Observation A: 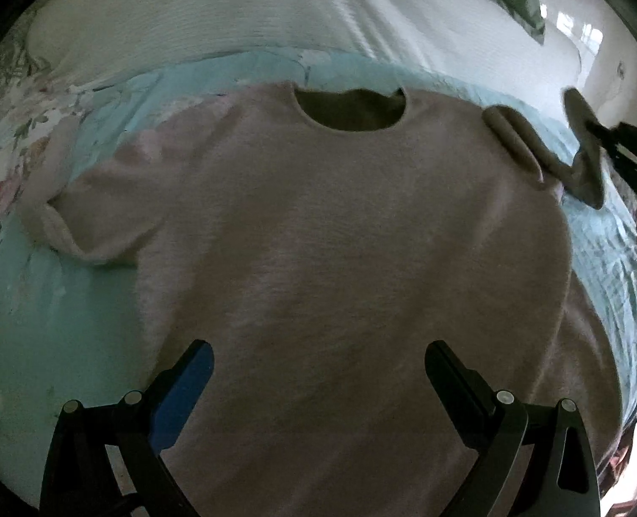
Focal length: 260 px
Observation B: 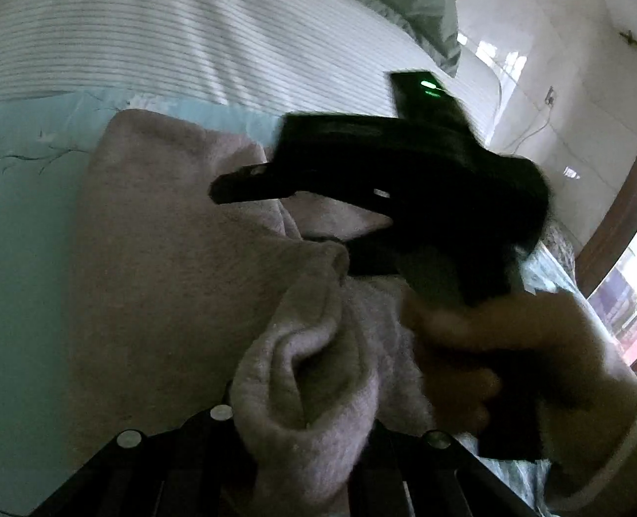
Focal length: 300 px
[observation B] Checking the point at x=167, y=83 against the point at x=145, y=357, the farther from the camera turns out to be the point at x=167, y=83.
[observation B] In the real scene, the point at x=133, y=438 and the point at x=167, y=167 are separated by 21.8cm, point to point.
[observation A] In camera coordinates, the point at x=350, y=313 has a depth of 17.0cm.
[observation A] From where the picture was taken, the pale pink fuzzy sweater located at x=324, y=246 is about 19.7cm away.
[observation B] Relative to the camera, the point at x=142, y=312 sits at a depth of 14.2cm.
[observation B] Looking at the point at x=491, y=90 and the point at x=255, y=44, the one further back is the point at x=491, y=90.
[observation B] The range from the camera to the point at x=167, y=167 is 22.1cm.
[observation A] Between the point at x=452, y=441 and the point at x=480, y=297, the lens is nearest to the point at x=452, y=441.
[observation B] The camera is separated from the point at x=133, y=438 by 5.9cm.
